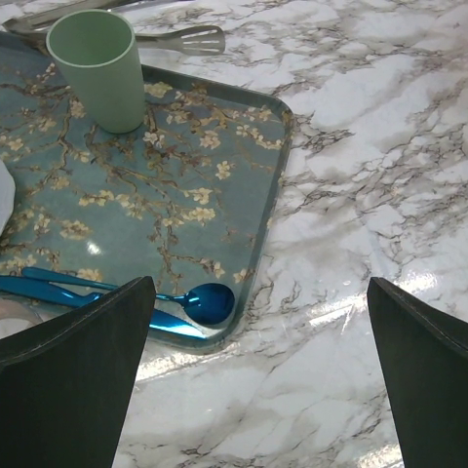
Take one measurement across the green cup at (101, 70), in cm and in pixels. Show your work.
Actual size ≈ 7.4 cm
Edge pixels: (71, 88), (137, 50)
Size in the image = sqrt((137 - 71)^2 + (88 - 50)^2) = 76 px
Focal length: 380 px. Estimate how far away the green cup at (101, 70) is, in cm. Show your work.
Distance = focal length * actual size / size in the image = 380 * 7.4 / 76 = 37.0 cm
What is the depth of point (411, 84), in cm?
51.2
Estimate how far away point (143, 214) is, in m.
0.400
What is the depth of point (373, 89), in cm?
50.3
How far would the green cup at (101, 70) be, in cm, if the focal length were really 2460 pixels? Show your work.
Distance = focal length * actual size / size in the image = 2460 * 7.4 / 76 = 239.5 cm
